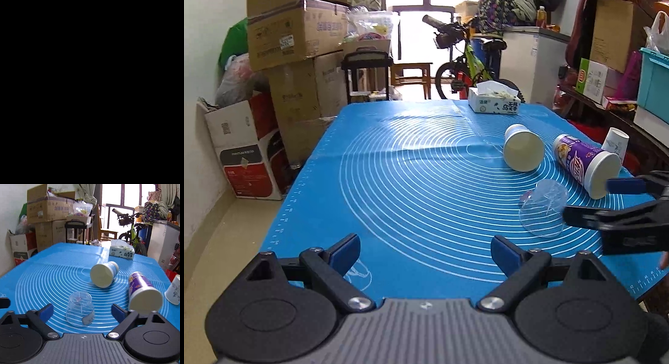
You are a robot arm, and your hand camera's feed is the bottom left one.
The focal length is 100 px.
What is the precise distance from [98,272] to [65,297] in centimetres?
11.0

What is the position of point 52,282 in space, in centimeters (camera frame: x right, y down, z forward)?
(-11.6, 2.4, 30.3)

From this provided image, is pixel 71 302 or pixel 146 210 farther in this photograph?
pixel 146 210

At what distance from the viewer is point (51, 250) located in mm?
559

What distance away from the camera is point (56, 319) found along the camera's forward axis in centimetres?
19.2

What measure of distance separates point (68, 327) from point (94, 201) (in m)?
1.89

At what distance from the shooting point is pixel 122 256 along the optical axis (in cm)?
51.5

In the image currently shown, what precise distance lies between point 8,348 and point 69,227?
93.7 centimetres

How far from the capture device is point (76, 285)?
29.7 cm

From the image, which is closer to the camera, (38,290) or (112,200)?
(38,290)

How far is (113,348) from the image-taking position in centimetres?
4.3

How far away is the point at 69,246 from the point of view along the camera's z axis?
625 mm

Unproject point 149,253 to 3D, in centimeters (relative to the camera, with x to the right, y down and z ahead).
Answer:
(106.4, -38.5, 159.8)

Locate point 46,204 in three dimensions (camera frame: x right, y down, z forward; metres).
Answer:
(-0.335, -0.562, 0.640)

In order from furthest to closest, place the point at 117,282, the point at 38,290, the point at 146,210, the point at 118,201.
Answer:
the point at 118,201 → the point at 146,210 → the point at 117,282 → the point at 38,290

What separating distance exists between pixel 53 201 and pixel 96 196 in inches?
63.12

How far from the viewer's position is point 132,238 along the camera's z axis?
1228mm

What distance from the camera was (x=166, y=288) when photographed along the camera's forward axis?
311 millimetres

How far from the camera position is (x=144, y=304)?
18.4cm

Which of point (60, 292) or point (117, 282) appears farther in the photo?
point (117, 282)

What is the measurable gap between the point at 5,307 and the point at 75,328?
13.4cm

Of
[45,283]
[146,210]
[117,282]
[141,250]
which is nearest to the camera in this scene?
[45,283]

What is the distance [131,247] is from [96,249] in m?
0.20
